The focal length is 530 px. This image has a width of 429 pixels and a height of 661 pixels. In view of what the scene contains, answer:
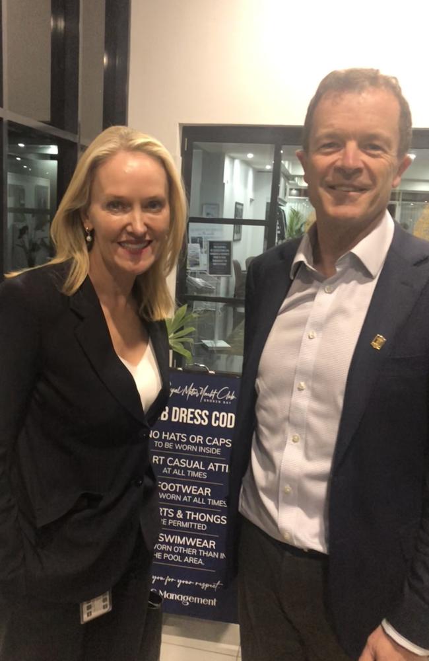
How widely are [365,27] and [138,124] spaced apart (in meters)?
1.44

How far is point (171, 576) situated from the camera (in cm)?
230

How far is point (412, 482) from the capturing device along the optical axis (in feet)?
3.52

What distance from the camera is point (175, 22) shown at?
123 inches

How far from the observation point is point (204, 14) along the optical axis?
3.09 meters

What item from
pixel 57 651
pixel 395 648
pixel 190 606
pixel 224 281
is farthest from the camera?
pixel 224 281

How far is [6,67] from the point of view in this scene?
2193 mm

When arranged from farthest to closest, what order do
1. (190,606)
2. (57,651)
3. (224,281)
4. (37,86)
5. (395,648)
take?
(224,281)
(37,86)
(190,606)
(57,651)
(395,648)

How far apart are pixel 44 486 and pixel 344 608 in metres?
0.73

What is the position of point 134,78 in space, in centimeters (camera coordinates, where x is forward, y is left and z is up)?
(325, 49, 156)

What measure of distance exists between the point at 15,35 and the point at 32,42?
28cm

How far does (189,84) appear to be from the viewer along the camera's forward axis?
3.20m

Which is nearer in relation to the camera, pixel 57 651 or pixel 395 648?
pixel 395 648

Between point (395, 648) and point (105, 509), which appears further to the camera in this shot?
point (105, 509)

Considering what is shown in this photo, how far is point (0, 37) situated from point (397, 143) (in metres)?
1.81

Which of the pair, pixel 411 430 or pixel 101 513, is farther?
pixel 101 513

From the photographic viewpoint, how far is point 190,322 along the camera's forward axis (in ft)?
12.1

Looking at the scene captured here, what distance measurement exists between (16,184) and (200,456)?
5.12 feet

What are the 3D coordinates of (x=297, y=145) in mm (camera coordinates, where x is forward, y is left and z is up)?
(3299, -524, 1159)

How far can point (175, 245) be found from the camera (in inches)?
61.7

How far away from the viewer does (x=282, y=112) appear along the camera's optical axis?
3.13 m

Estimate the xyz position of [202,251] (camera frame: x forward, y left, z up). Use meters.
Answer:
(3.60, 0.08, 0.54)

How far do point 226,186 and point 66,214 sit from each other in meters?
2.35
